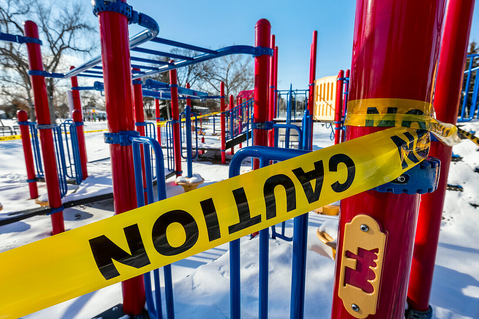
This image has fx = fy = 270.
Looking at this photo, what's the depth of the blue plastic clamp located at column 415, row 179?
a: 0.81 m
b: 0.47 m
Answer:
b
